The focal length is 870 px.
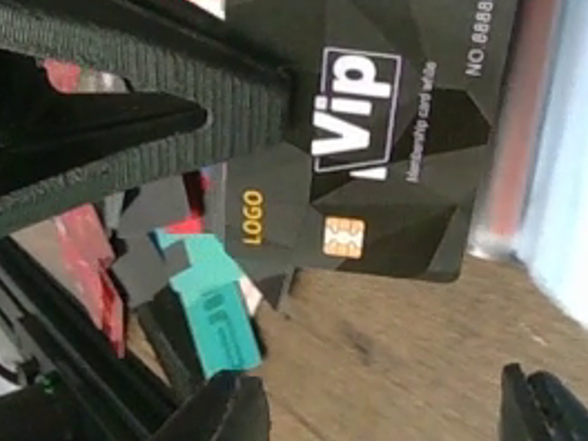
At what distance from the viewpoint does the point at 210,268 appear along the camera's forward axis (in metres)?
0.344

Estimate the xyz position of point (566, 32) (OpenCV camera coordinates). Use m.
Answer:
(0.053, -0.037, 0.164)

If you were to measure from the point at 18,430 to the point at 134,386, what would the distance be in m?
0.094

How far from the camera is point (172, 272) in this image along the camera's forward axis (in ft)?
1.245

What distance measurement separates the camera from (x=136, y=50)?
0.158 meters

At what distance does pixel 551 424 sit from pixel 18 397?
49.7 centimetres

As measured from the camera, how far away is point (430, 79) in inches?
6.56

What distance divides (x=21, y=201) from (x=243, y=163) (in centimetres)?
4.5

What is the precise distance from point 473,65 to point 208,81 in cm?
5.1

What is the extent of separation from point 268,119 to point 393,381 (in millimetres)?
121

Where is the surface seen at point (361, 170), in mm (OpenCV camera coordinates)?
(14, -11, 183)

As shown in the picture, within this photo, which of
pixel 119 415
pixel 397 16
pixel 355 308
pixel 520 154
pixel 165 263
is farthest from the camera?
pixel 119 415

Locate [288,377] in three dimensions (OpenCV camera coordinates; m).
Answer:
(-0.001, 0.055, 0.322)

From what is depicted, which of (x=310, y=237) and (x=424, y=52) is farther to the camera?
(x=310, y=237)

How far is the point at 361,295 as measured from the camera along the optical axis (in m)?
0.268

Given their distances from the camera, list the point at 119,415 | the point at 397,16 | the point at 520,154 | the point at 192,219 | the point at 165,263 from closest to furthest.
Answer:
1. the point at 397,16
2. the point at 520,154
3. the point at 192,219
4. the point at 165,263
5. the point at 119,415

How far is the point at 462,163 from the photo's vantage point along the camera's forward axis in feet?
0.580

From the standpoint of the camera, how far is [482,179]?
0.183 m

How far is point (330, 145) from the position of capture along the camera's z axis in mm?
181

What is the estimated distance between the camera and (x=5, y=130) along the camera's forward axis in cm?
18.5

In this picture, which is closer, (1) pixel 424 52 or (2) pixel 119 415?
(1) pixel 424 52

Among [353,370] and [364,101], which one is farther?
[353,370]

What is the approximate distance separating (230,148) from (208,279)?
17.9 cm
